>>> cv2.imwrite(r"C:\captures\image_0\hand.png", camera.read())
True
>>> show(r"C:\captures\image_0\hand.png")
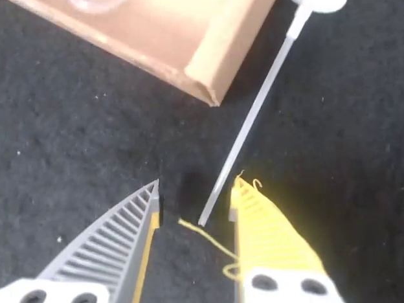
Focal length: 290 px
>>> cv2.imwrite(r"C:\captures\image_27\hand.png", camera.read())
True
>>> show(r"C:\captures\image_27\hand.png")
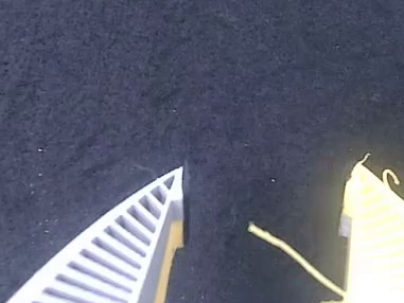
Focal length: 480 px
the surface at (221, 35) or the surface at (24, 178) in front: surface at (24, 178)
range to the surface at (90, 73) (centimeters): 20.6
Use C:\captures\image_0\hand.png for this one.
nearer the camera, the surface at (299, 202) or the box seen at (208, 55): box seen at (208, 55)
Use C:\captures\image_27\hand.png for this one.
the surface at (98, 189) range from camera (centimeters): 18.5
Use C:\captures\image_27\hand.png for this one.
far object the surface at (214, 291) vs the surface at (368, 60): surface at (368, 60)
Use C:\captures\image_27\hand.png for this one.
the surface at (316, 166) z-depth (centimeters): 19.2
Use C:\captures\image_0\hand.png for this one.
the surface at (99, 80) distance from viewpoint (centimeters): 15.3
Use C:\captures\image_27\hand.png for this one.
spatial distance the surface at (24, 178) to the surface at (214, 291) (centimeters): 8.2
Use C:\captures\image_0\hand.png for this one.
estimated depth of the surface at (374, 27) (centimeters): 13.1
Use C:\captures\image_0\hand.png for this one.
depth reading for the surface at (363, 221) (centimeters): 13.4
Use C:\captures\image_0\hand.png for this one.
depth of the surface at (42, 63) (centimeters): 15.8
